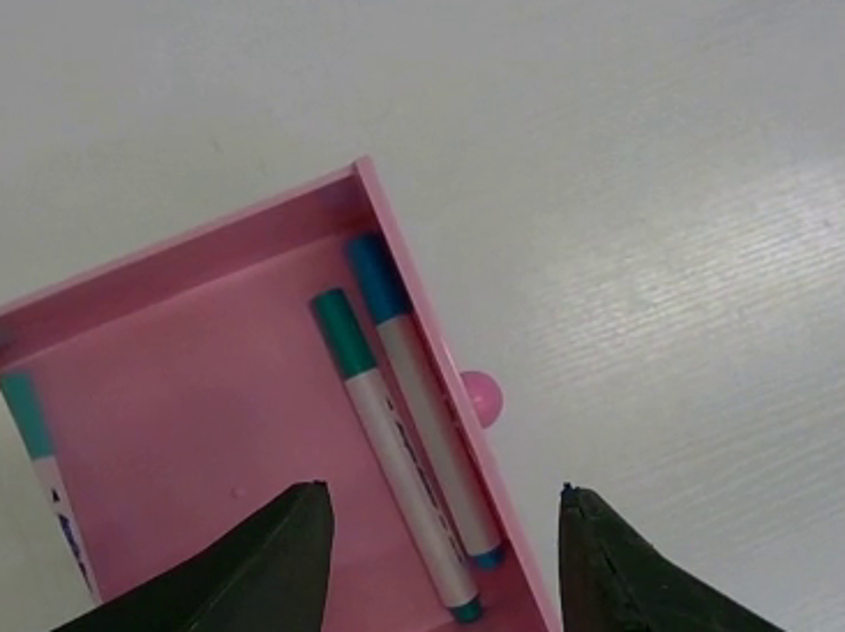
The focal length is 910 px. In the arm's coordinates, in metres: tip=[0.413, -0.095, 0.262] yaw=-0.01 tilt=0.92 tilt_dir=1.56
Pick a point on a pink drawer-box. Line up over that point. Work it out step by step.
Pink drawer-box: pixel (178, 358)
Where the gripper would land: (452, 470)
Error right in the image ≈ -0.093 m
Error up in the image ≈ 0.039 m
Image right, in the arm's axes = (cos(yaw), sin(yaw)) = (cos(-0.01), sin(-0.01)) = (1.000, -0.010)
Image up, in the arm's axes = (-sin(yaw), cos(yaw)) = (0.010, 1.000)
Move = error right × image right + error up × image up = -0.093 × (1.000, -0.010) + 0.039 × (0.010, 1.000) = (-0.093, 0.040) m
New position = tip + move = (0.413, -0.095) + (-0.093, 0.040) = (0.320, -0.055) m
Length of the move = √((-0.093)² + 0.040²) = 0.101 m
Lined up already (within 0.02 m)? 0.101 ≥ 0.02, so no
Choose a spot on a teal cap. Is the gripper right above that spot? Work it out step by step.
Teal cap: pixel (333, 310)
Where the gripper would land: (452, 470)
Error right in the image ≈ -0.040 m
Error up in the image ≈ 0.055 m
Image right, in the arm's axes = (cos(yaw), sin(yaw)) = (cos(-0.01), sin(-0.01)) = (1.000, -0.010)
Image up, in the arm's axes = (-sin(yaw), cos(yaw)) = (0.010, 1.000)
Move = error right × image right + error up × image up = -0.040 × (1.000, -0.010) + 0.055 × (0.010, 1.000) = (-0.039, 0.055) m
New position = tip + move = (0.413, -0.095) + (-0.039, 0.055) = (0.374, -0.040) m
Length of the move = √((-0.039)² + 0.055²) = 0.067 m
Lined up (within 0.02 m)? 0.067 ≥ 0.02, so no
